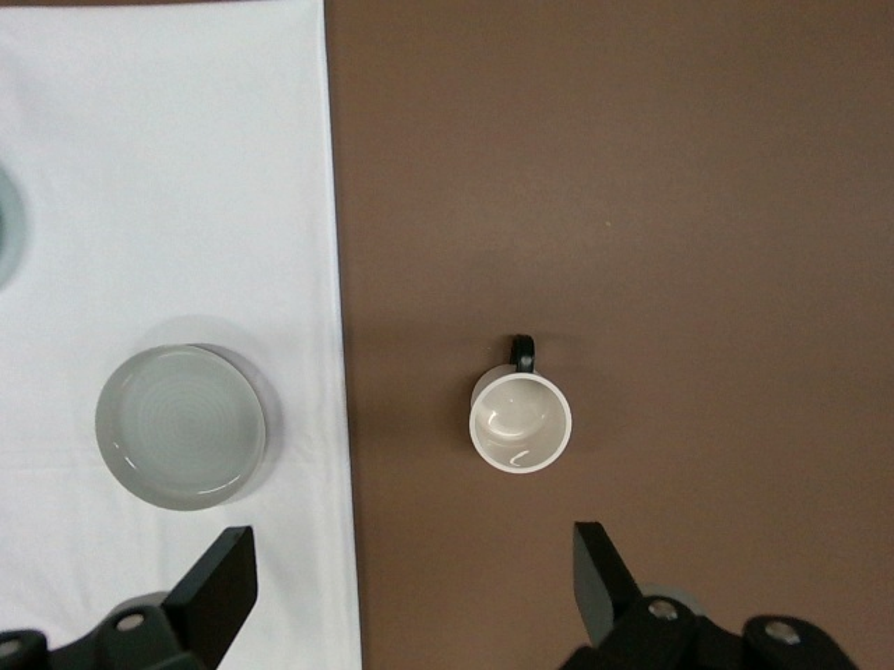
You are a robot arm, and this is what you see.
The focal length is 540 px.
Input: Suppose a check flags an error unless the cup sits right of the gripper from the camera's view. Would the check pass?
Output: Yes.
Input: Looking through the wrist camera, on which side of the gripper would you find the cup: left or right?
Output: Right.
